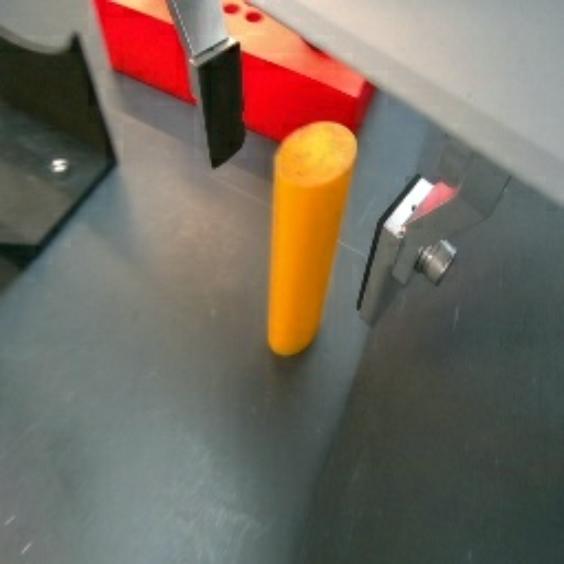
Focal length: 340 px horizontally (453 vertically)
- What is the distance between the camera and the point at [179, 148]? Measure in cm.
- approx. 27.4 cm
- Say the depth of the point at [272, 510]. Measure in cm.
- approx. 16.6 cm
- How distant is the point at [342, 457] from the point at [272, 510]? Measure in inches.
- approx. 1.6 in
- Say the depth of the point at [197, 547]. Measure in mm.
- approx. 158 mm
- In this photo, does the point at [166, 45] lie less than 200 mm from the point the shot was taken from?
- no
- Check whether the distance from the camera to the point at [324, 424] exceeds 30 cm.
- no
